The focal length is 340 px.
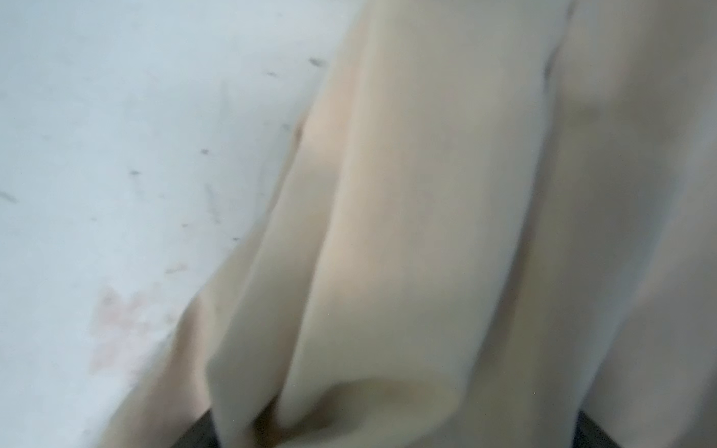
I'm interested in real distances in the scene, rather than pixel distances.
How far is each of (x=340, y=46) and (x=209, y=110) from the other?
1.54 inches

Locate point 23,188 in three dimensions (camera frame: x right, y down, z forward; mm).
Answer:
(-81, -8, 90)

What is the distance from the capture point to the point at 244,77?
0.309 ft

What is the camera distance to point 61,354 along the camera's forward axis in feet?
0.314

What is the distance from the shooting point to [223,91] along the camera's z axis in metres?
0.094

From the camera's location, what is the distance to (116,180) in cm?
9.3

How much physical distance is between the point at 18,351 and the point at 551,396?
0.134m

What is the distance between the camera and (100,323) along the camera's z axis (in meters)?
0.096

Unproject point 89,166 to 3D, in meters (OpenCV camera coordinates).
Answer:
(-0.067, -0.014, 0.092)

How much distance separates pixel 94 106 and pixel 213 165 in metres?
0.030

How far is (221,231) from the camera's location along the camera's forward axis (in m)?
0.098

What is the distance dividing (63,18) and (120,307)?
0.068 metres

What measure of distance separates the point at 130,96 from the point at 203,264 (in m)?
0.044

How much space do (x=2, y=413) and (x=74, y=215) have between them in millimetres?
49

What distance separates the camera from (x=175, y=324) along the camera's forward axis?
0.098 m

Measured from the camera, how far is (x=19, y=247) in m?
0.092

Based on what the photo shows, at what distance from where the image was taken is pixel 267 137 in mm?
97

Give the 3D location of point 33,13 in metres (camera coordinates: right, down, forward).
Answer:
(-0.077, -0.047, 0.086)
